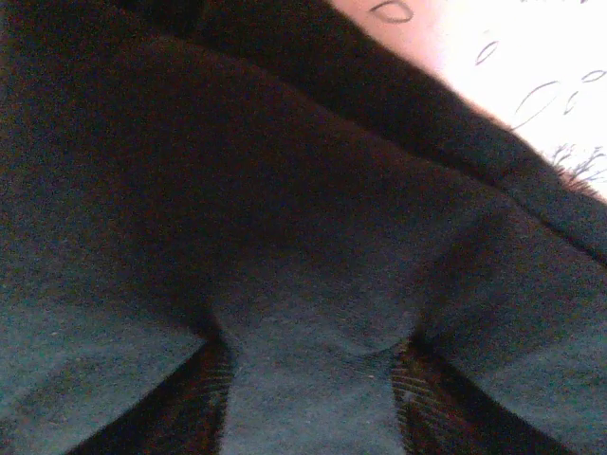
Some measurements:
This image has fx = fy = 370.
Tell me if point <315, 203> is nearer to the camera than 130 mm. Yes.
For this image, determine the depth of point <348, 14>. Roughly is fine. 66 mm.
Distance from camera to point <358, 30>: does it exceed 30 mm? Yes.
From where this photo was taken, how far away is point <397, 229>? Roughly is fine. 80 mm.
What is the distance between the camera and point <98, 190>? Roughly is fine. 76 mm.
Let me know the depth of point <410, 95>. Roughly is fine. 73 mm.
